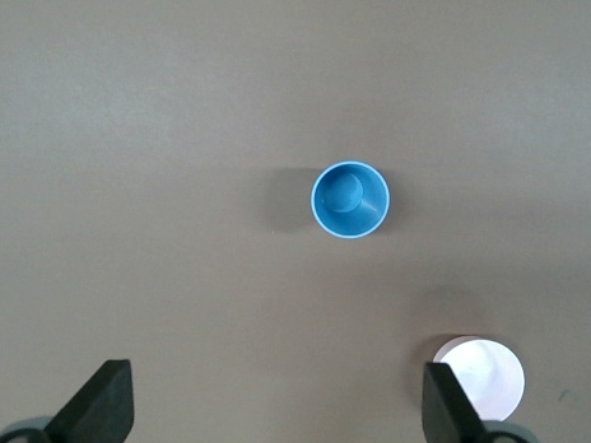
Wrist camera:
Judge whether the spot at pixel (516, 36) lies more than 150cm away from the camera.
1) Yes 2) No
2
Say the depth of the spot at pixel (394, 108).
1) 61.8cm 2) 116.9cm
1
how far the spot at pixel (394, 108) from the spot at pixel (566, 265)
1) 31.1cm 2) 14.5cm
1
